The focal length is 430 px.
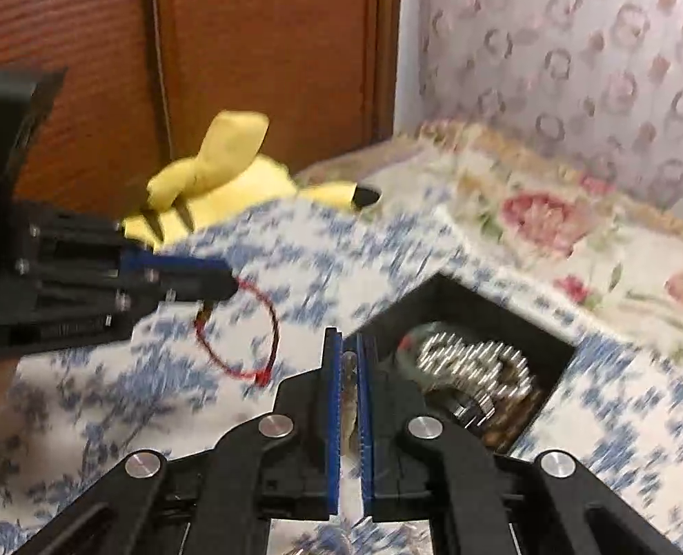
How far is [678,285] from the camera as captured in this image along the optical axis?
2.650ft

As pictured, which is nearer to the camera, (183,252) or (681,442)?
(681,442)

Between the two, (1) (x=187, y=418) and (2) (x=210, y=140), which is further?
(2) (x=210, y=140)

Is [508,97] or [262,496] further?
[508,97]

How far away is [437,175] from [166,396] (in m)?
1.017

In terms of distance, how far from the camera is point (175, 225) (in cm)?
65.7

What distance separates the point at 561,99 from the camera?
170.4cm

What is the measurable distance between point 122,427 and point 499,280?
715 mm

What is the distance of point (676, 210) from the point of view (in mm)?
1546

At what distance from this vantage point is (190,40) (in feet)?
2.528

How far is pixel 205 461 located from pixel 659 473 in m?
0.329

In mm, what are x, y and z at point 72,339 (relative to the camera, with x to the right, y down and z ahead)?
(-102, 26, 138)

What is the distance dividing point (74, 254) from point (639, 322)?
93.9 centimetres

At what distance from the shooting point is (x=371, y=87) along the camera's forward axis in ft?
4.299

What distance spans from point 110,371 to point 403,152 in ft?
3.644

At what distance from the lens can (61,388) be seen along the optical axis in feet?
0.961

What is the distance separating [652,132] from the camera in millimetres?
1464

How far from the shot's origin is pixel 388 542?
0.220 metres

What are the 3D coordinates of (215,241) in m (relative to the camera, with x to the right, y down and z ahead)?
(-0.142, -0.039, 0.464)

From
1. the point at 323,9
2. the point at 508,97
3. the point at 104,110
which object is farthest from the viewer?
the point at 508,97

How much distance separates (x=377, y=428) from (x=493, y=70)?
2.206 metres

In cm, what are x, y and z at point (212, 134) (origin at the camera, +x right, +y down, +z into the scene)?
(-21.5, -23.2, 65.0)

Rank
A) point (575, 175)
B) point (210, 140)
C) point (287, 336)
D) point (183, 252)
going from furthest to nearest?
point (575, 175) > point (210, 140) > point (183, 252) > point (287, 336)
